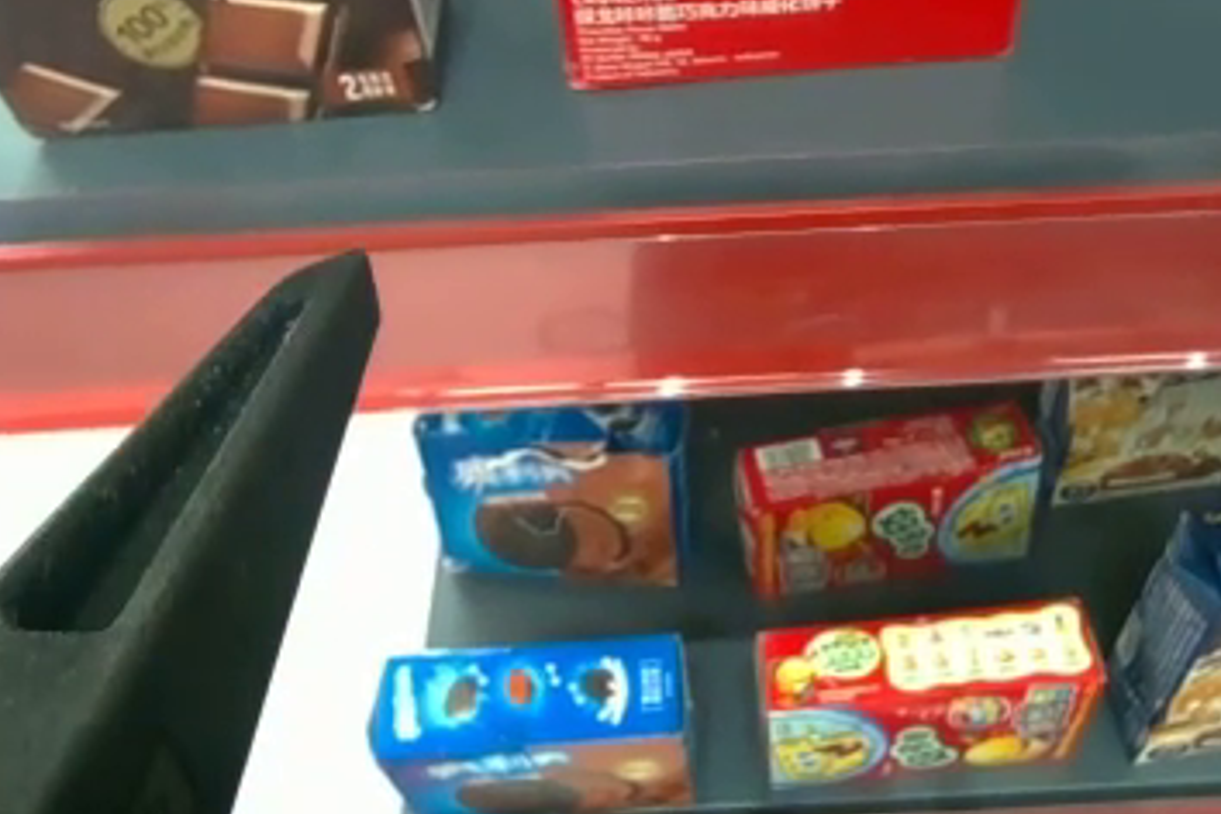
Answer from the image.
Q1. How long is the red box at (943, 691)? Answer in centimeters.
A1. around 15.5 centimetres

Q2. How far does the camera sit from the red box at (943, 691)? Answer in centimeters.
A2. Roughly 51.0 centimetres from the viewpoint.

